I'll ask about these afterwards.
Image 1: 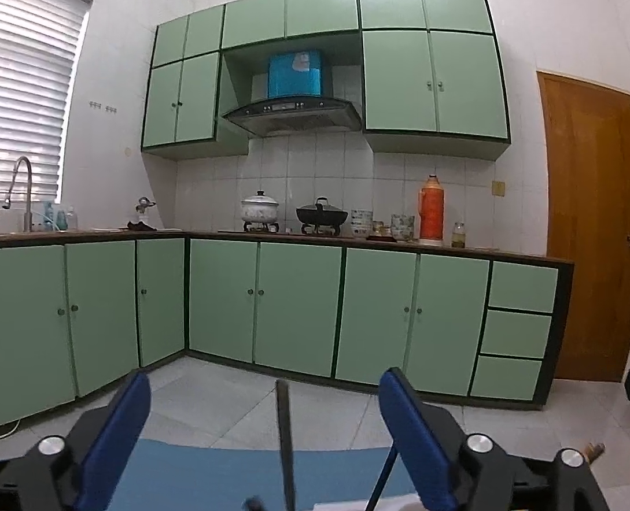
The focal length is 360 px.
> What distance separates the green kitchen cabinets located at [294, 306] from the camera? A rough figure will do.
around 1.8 m
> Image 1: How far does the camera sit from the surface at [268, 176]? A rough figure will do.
around 2.4 m
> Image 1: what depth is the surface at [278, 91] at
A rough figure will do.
around 2.0 m
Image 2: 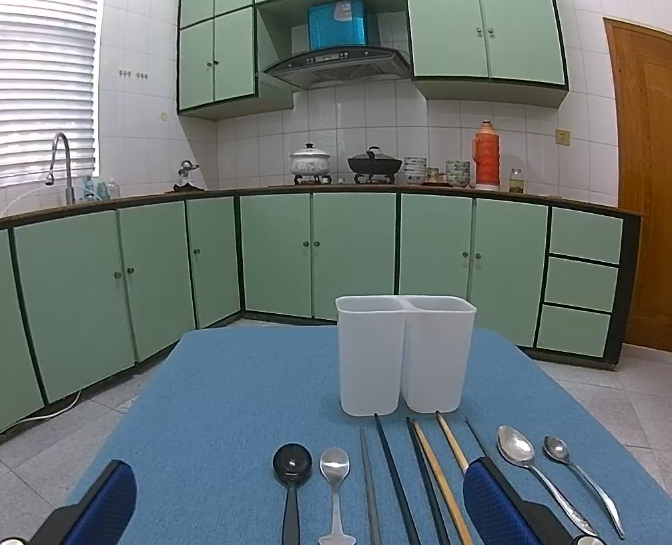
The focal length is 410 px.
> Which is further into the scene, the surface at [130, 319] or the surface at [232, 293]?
the surface at [232, 293]
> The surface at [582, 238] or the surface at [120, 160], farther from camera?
the surface at [120, 160]
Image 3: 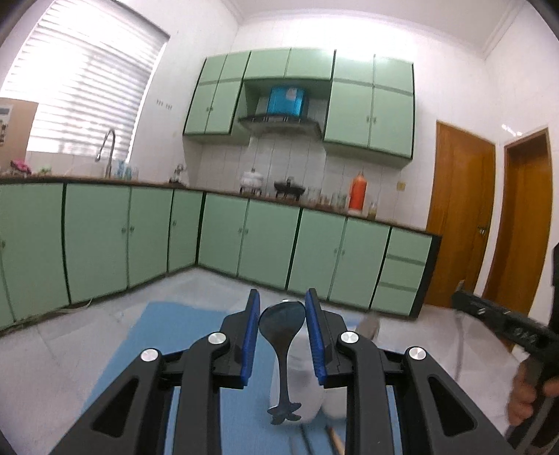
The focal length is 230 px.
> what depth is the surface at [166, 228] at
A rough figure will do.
around 1.6 m
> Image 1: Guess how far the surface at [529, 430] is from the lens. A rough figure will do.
around 1.3 m
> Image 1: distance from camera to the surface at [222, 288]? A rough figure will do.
around 2.0 m
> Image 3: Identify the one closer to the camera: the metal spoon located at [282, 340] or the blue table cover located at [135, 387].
the blue table cover
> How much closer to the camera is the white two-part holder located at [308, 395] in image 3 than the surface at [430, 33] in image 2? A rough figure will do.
1.6 m
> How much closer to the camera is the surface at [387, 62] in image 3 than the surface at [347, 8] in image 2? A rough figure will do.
0.5 m
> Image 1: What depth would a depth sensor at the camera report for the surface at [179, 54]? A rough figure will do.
around 2.1 m
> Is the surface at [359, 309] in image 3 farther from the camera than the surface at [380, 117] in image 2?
no
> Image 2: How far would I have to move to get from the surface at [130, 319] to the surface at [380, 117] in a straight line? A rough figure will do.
around 1.8 m
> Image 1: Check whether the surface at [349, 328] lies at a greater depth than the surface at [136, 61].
no
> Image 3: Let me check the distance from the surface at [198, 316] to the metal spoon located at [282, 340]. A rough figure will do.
around 0.4 m
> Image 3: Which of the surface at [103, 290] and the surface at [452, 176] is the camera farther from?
the surface at [452, 176]
